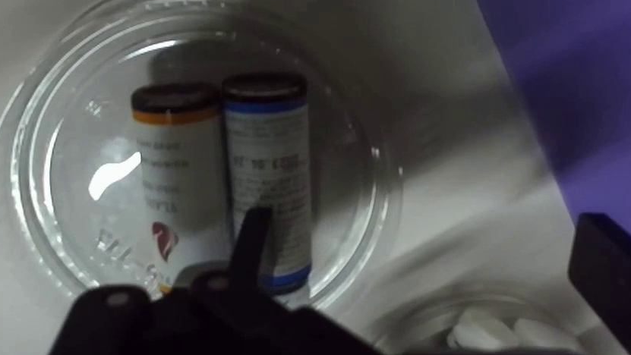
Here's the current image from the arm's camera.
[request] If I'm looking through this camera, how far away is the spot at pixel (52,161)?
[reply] 17.2 centimeters
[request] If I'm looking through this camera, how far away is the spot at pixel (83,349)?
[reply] 9.4 centimeters
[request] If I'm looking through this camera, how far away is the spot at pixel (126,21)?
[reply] 16.0 centimeters
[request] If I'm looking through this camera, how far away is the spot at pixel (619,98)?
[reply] 18.5 centimeters
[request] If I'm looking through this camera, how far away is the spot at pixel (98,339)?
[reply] 9.6 centimeters
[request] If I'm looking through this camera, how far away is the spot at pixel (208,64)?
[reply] 16.7 centimeters
